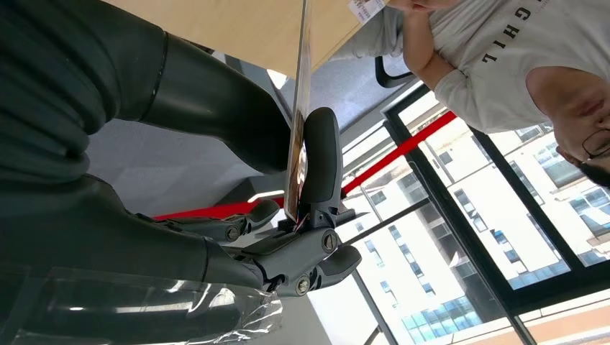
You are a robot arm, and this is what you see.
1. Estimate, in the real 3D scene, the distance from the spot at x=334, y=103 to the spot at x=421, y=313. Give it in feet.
about 8.8 feet
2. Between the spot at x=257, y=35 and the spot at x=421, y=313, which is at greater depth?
the spot at x=421, y=313
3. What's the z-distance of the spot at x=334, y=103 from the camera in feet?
about 9.4 feet
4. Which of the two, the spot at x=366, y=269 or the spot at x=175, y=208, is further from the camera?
the spot at x=366, y=269
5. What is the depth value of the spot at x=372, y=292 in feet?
about 13.0 feet
